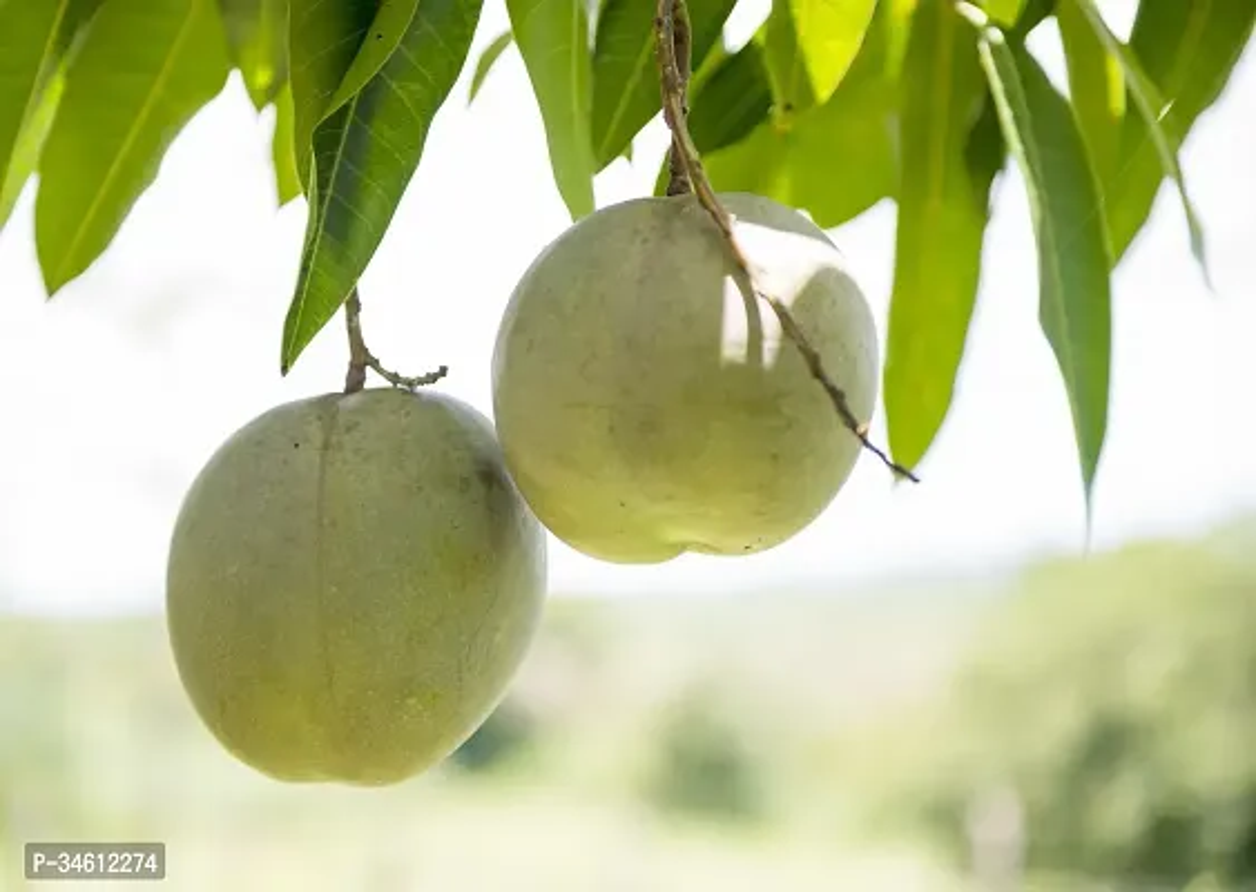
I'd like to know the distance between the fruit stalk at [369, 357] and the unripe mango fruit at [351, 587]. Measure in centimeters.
7.2 cm
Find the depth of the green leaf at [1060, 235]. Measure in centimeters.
63.6 cm
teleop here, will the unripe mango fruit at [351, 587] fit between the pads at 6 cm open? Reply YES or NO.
NO
